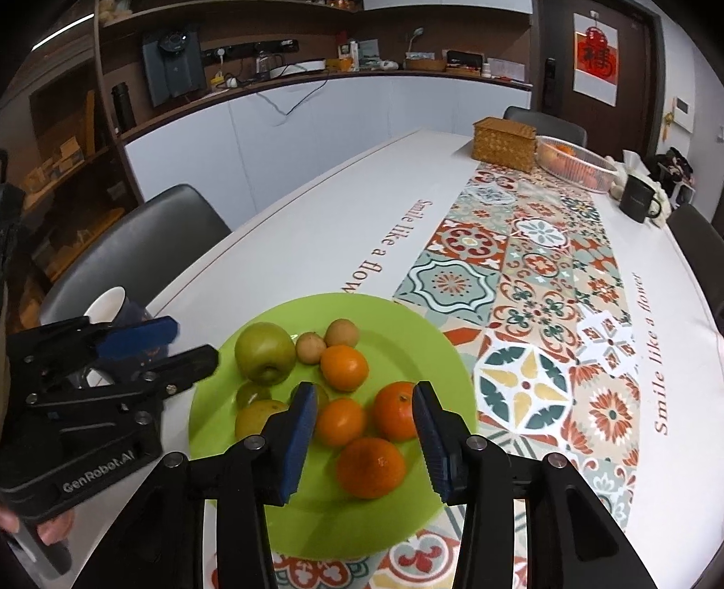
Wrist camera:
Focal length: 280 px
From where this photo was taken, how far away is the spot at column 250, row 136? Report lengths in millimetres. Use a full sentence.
The spot at column 250, row 136 has a depth from the camera of 871 mm.

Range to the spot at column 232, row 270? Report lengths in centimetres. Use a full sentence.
The range from the camera to the spot at column 232, row 270 is 35.1 cm.

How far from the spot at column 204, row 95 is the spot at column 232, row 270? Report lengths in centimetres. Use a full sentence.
The direct distance between the spot at column 232, row 270 and the spot at column 204, row 95 works out to 117.5 cm.

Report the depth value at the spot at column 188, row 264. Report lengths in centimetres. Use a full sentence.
The range from the camera to the spot at column 188, row 264 is 40.2 cm.

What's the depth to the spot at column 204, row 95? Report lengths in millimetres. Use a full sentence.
The z-distance from the camera to the spot at column 204, row 95 is 907 mm.

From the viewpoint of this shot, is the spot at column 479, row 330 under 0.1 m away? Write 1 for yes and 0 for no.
0

